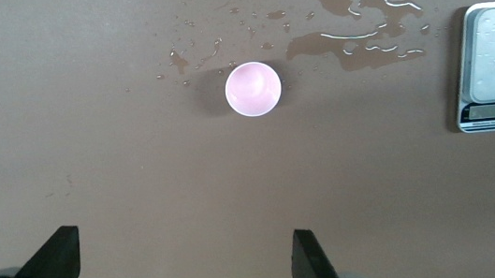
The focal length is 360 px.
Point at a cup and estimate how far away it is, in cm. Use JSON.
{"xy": [252, 89], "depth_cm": 58.0}
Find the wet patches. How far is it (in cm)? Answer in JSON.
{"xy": [350, 11], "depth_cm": 56.3}
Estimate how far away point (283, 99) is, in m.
0.59
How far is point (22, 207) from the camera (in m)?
0.63
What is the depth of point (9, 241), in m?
0.64
